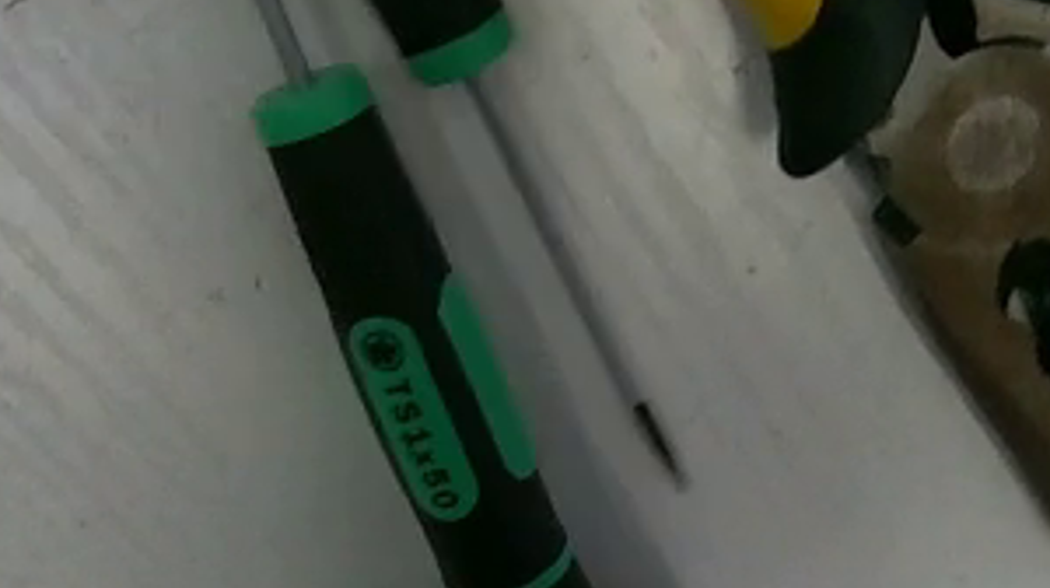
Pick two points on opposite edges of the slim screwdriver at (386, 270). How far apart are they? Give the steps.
Real size ~ 1.2 cm
Opposite edges: (325, 297), (444, 246)
Apparent size = sqrt((444 - 325)**2 + (297 - 246)**2) = 129 px
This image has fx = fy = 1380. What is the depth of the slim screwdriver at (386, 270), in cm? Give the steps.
Distance from the camera = focal length * real size / apparent size = 1380 * 1.2 / 129 = 12.8 cm
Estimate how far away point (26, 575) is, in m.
0.135
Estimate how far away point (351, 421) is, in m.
0.134
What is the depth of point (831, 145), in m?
0.119
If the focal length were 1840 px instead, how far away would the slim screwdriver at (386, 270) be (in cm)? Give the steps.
Distance from the camera = focal length * real size / apparent size = 1840 * 1.2 / 129 = 17.1 cm
